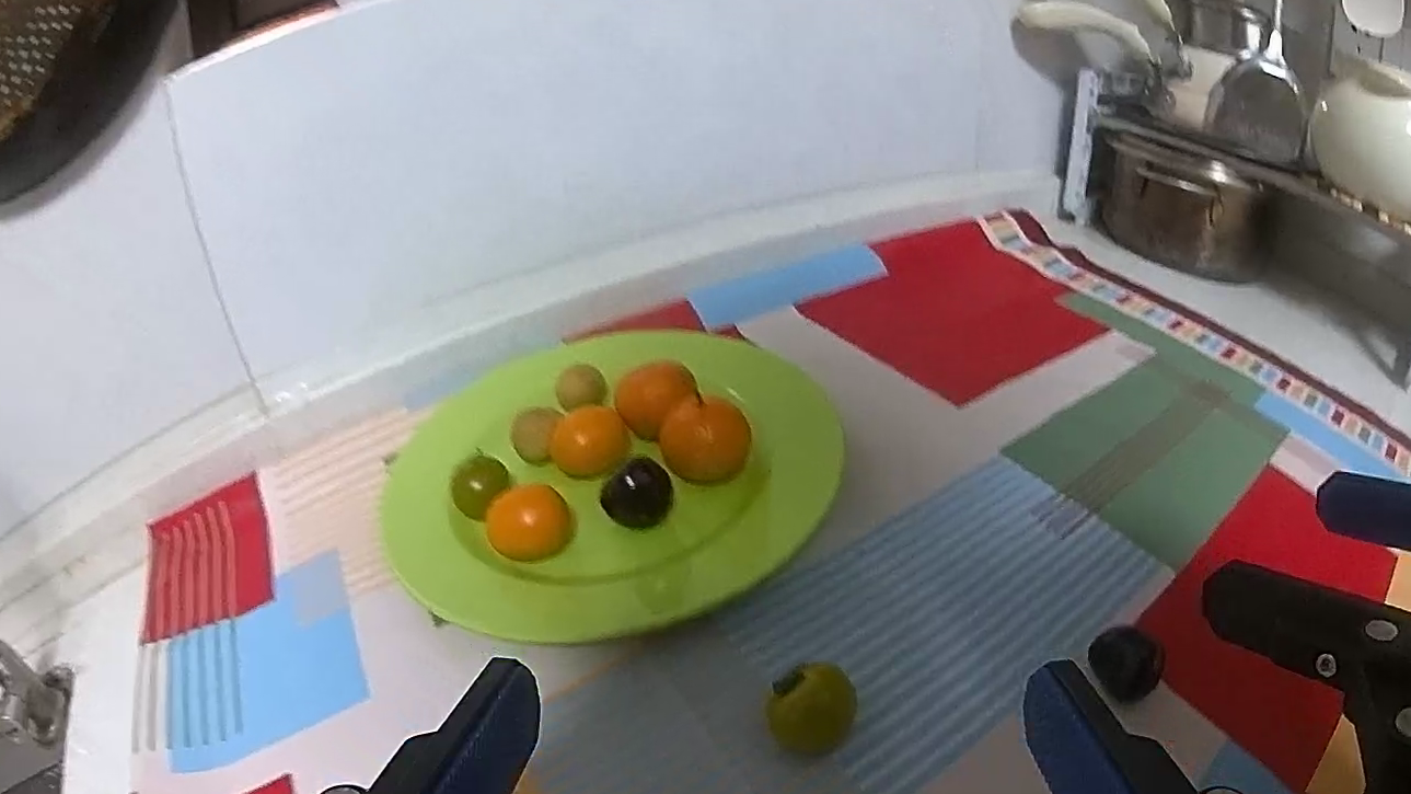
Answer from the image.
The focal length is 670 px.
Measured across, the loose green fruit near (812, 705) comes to 0.029 metres.
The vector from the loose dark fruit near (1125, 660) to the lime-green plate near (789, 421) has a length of 0.187 metres.
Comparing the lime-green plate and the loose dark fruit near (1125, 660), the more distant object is the lime-green plate.
